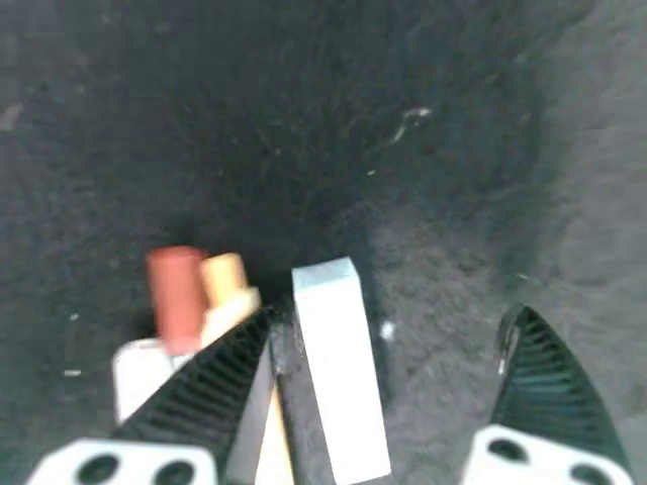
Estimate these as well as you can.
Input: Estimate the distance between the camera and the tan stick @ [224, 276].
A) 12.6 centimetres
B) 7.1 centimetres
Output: A) 12.6 centimetres
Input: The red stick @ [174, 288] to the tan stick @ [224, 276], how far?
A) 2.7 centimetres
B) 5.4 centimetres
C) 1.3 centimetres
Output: C) 1.3 centimetres
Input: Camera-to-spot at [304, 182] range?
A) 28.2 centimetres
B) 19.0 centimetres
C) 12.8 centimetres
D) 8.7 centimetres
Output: C) 12.8 centimetres
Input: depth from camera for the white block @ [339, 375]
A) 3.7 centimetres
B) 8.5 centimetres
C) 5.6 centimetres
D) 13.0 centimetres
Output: D) 13.0 centimetres
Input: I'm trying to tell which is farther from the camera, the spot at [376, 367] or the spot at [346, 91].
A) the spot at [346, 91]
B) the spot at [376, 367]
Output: B) the spot at [376, 367]
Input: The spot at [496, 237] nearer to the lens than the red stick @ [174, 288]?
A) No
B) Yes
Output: A) No
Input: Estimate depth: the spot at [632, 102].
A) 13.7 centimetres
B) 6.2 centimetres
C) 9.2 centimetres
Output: A) 13.7 centimetres
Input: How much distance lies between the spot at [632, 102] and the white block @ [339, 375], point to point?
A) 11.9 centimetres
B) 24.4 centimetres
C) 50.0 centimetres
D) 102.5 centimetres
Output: A) 11.9 centimetres
